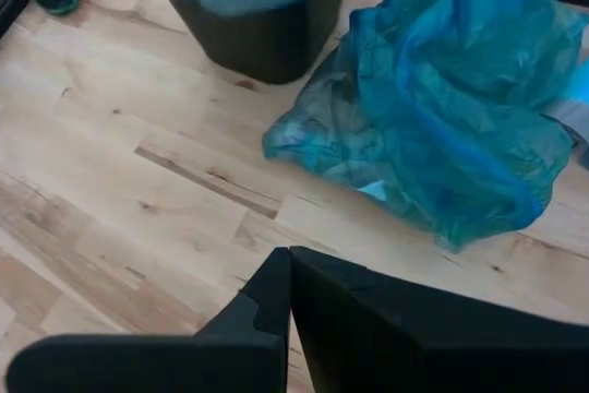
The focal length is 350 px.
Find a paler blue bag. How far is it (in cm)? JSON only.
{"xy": [413, 123], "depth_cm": 25.4}
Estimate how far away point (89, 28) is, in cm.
51.8
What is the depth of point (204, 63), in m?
0.455
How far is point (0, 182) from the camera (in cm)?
46.3
